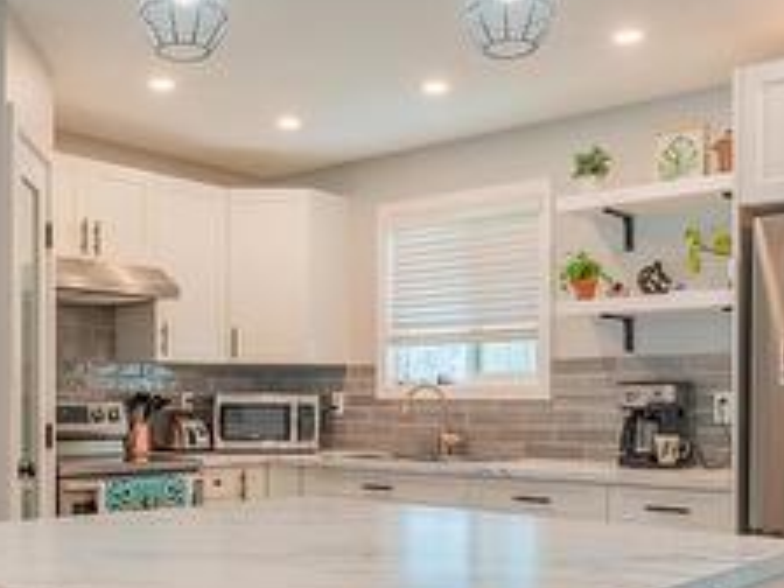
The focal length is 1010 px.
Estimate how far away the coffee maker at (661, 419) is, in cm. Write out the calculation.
Edge pixels: (656, 382), (656, 467)
True size ≈ 33.8 cm
Size in pixels = 467 - 382 = 85 px
Depth = focal length × true size / size in pixels = 1010 × 33.8 / 85 = 401.6 cm
